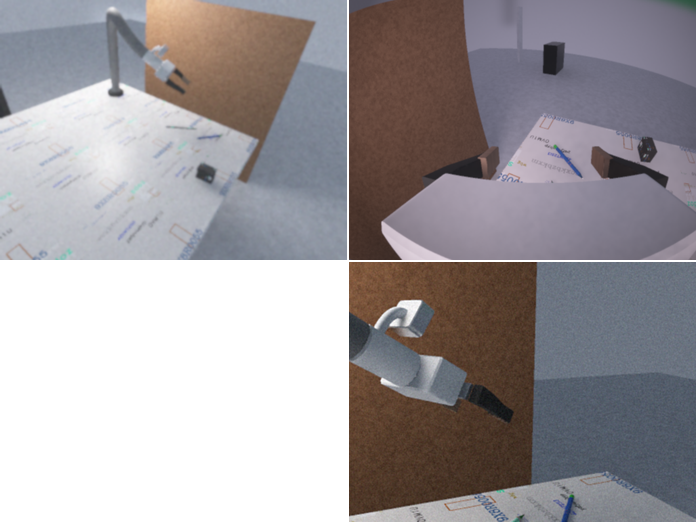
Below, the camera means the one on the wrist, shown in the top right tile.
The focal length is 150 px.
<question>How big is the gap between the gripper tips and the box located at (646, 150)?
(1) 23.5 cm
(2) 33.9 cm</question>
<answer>2</answer>
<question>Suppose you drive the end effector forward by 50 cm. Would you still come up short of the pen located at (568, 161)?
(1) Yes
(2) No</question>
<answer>2</answer>
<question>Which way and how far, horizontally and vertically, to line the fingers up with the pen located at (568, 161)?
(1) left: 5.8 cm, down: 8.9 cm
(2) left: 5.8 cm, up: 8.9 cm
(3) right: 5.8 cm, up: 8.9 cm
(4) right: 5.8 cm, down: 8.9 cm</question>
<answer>4</answer>
